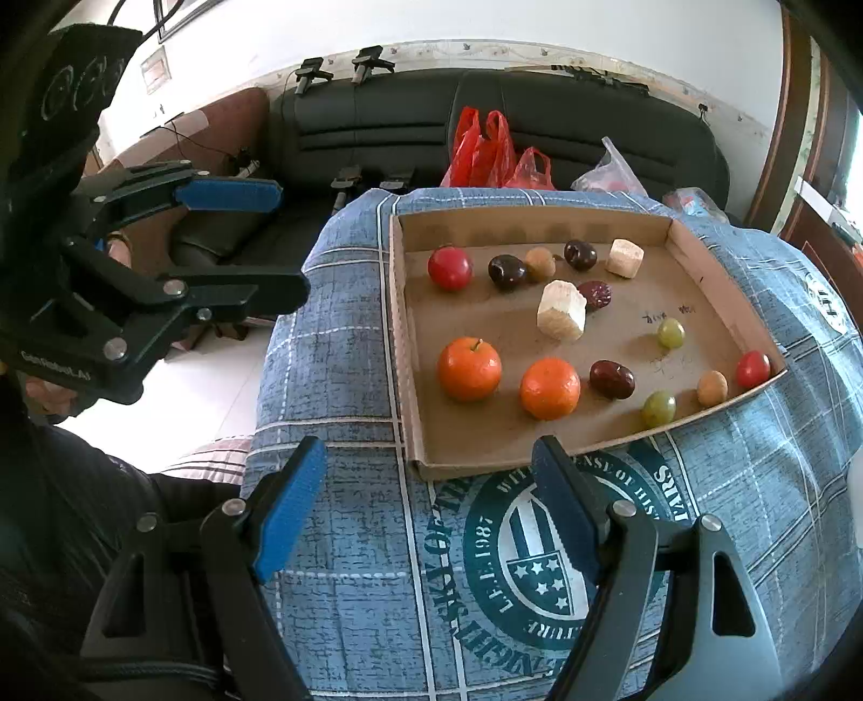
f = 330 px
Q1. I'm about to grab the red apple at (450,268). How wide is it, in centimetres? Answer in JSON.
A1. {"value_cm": 3.1}

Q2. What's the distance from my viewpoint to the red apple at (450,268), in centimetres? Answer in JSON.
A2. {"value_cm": 22.4}

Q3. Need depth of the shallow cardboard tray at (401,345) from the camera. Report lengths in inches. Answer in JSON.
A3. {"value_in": 6.7}

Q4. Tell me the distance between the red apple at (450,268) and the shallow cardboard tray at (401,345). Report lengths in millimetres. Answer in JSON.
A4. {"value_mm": 83}

